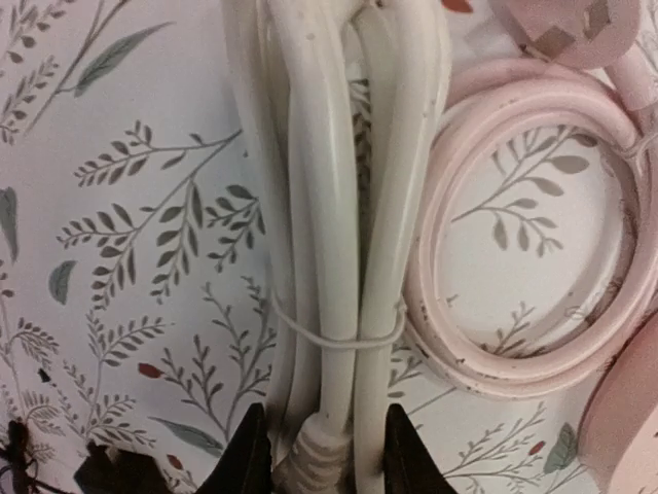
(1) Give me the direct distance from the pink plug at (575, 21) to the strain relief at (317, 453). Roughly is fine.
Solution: Around 14 cm.
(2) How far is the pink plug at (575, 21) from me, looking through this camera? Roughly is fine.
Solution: I'd say 7 cm.
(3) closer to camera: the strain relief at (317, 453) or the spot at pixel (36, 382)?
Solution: I'd say the strain relief at (317, 453).
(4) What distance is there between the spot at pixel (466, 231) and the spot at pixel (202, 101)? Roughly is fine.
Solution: Roughly 8 cm in a straight line.
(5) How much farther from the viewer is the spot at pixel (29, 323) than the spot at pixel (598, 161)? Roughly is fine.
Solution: Estimated 3 cm.
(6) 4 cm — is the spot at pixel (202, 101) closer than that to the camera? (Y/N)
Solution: N
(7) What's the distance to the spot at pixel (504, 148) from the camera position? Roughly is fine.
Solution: About 8 cm.
